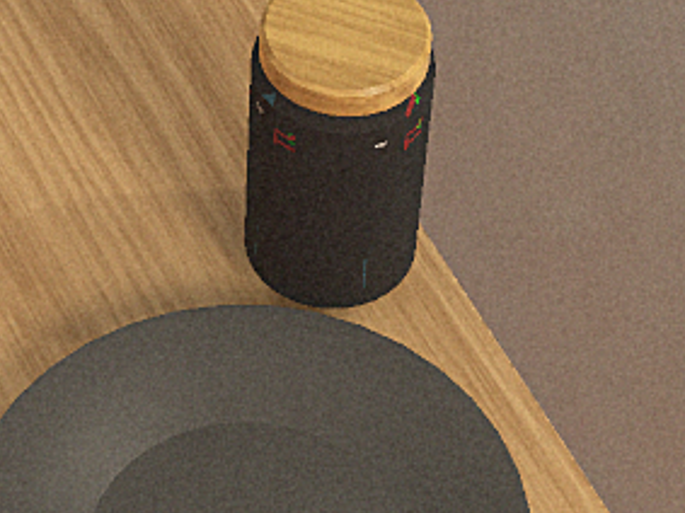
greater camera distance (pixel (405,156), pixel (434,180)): Pixel (434,180).
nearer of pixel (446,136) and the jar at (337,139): The jar at (337,139).
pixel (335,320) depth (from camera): 1.20 m.
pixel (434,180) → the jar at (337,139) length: 0.82 m.
